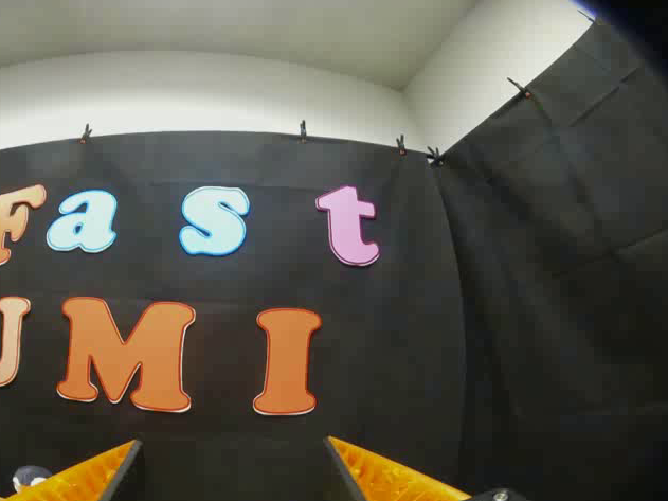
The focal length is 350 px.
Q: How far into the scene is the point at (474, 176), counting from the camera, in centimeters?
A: 85.4 centimeters
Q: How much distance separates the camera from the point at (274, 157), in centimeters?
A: 103.1 centimeters
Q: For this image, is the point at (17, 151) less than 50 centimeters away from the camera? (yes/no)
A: no
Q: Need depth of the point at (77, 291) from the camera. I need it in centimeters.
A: 73.1 centimeters
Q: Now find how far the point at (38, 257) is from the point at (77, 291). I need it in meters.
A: 0.202 meters
